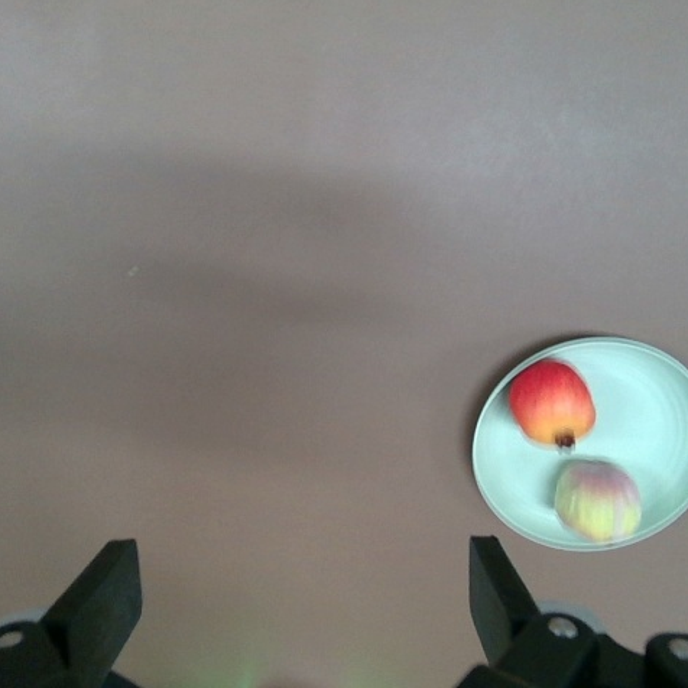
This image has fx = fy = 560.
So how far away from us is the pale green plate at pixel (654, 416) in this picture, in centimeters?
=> Looks like 53.9 cm.
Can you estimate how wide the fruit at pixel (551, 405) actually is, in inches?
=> About 2.7 in across.
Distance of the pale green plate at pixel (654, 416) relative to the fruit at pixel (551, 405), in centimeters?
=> They're about 13.0 cm apart.
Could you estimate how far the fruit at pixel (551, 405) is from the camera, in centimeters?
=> About 48.9 cm.
